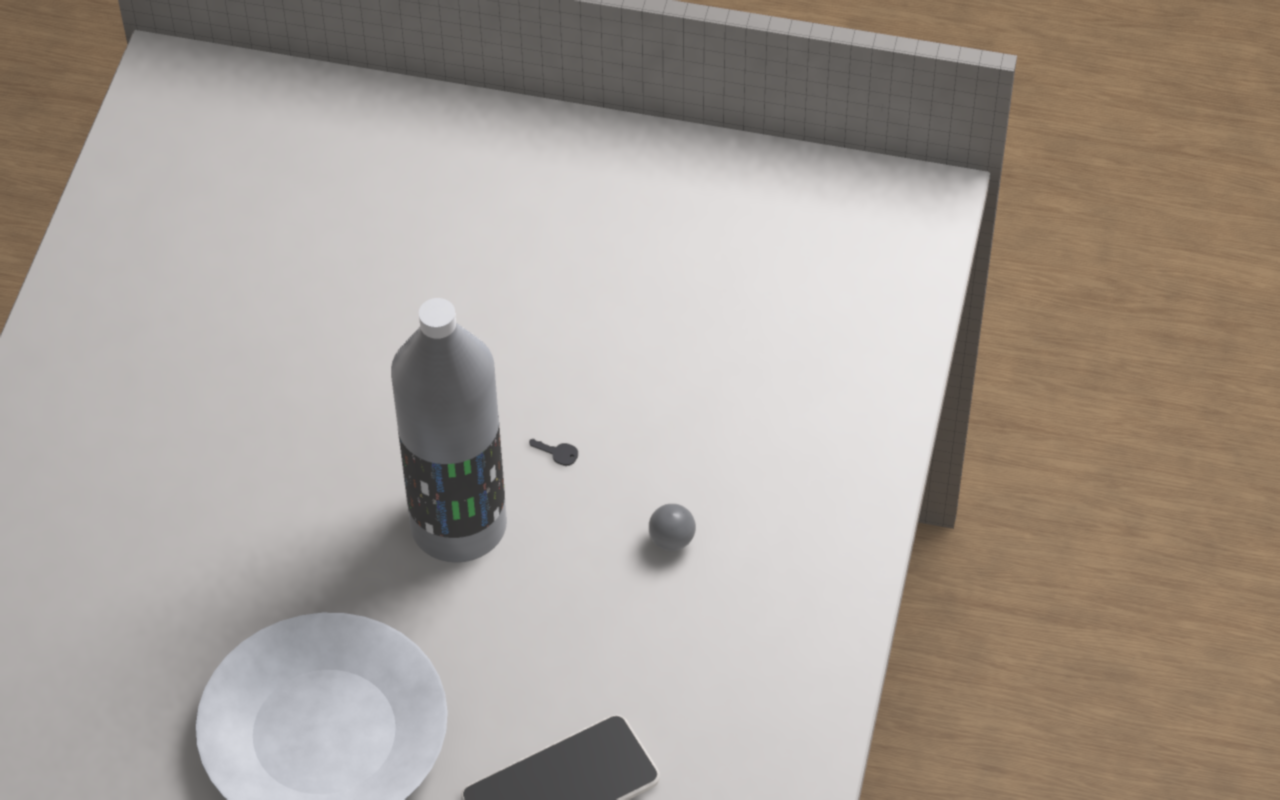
(1) What's the z-distance of the key at pixel (558, 452) from the camera, in meters?
Solution: 2.84 metres
(2) Distance of the plate at pixel (322, 713) from the lens, in meters?
Solution: 2.68 metres
(3) Estimate the distance that separates the ball at pixel (672, 527) and the plate at pixel (322, 713). Use meters.
Solution: 0.35 metres
(4) What's the front-to-back distance from the spot at pixel (37, 609) to the spot at pixel (1190, 315), relative to the camera, in meters?
Solution: 0.97 metres
(5) i need the depth for the ball at pixel (672, 527)
Use meters.
Solution: 2.75 metres
(6) What's the z-distance of the bottle at pixel (449, 437) from the camera, in meters?
Solution: 2.62 metres
(7) The spot at pixel (265, 134) closer than the spot at pixel (787, 761)? Answer yes or no.
Solution: No
